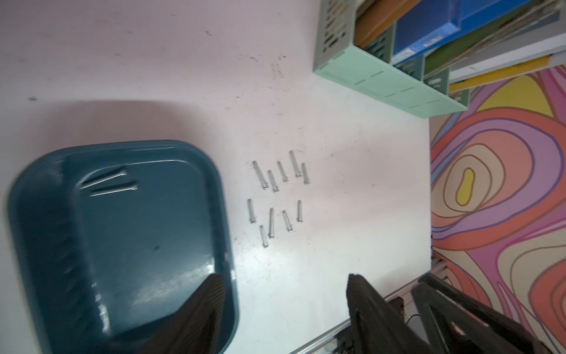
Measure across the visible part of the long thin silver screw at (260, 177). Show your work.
Actual span ≈ 4.6 cm
Edge pixels: (253, 161), (266, 189)
Span in the image = √((266 − 253)² + (189 − 161)²) = 31 px
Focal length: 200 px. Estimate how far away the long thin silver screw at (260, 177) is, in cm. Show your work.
Depth = focal length × actual span ÷ span in the image = 200 × 4.6 ÷ 31 = 29.7 cm
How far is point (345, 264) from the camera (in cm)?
39.5
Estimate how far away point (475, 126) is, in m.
0.469
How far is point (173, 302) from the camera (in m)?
0.263
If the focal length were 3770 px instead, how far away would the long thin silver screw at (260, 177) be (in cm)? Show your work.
Depth = focal length × actual span ÷ span in the image = 3770 × 4.6 ÷ 31 = 559.4 cm
